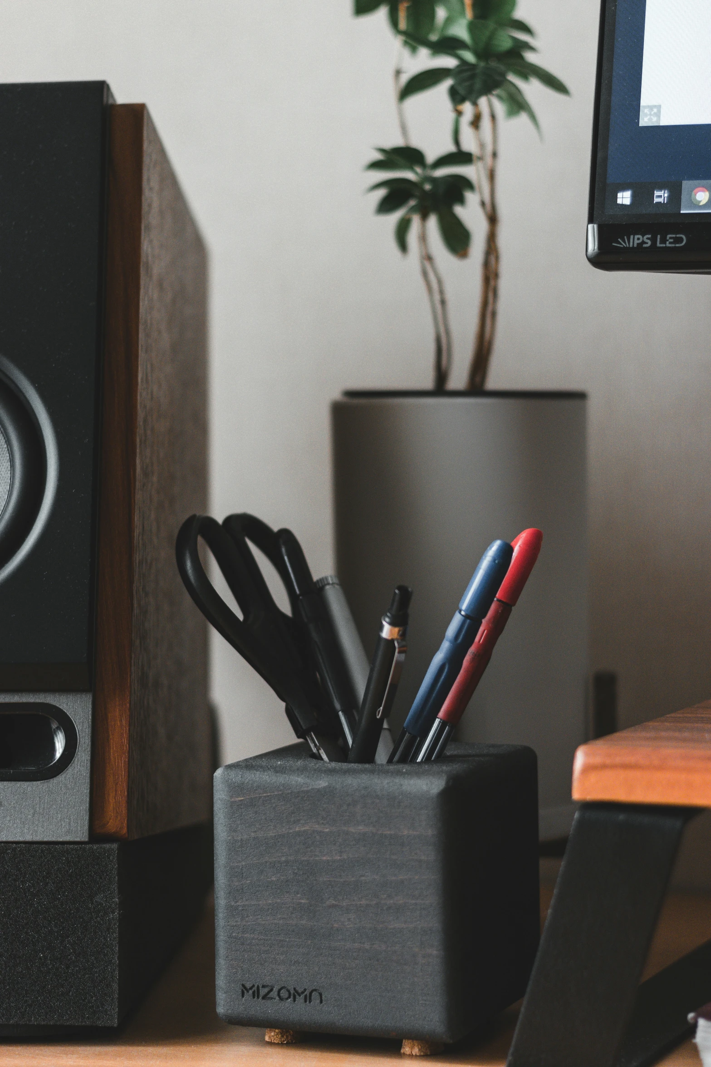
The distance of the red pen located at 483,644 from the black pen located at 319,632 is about 70 millimeters.
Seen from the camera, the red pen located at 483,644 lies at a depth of 567 millimeters.
